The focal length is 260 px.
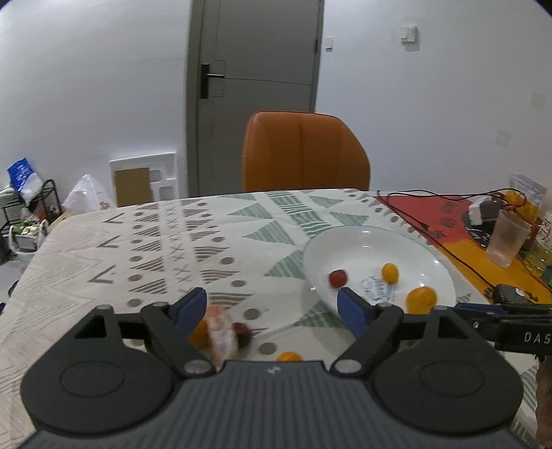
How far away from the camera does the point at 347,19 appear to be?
3.578 ft

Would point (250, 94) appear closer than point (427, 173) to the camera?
No

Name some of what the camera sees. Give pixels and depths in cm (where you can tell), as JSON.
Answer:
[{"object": "orange chair", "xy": [304, 152], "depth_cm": 81.5}, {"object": "small orange fruit", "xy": [288, 355]}, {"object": "cluttered rack", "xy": [24, 214]}, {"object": "plastic cup", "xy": [506, 238]}, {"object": "plate", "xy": [420, 247], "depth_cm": 33.3}, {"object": "dark red fruit", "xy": [242, 334], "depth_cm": 22.3}]

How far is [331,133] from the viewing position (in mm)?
819

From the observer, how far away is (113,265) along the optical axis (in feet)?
0.98

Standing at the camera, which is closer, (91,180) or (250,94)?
(91,180)

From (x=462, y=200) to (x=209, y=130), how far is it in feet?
4.68

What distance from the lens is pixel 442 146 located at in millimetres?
803

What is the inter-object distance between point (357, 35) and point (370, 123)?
54.4cm

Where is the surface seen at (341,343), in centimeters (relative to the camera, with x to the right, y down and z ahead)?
(6.8, 11.3, 23.3)

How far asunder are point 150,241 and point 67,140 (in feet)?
5.00

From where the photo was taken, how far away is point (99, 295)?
0.25 metres

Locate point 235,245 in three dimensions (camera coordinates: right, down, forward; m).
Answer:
(-0.054, 0.020, 0.360)

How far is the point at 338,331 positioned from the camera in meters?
0.25

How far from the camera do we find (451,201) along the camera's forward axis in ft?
2.11

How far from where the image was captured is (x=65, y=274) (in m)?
0.27

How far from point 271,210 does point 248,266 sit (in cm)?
16.6
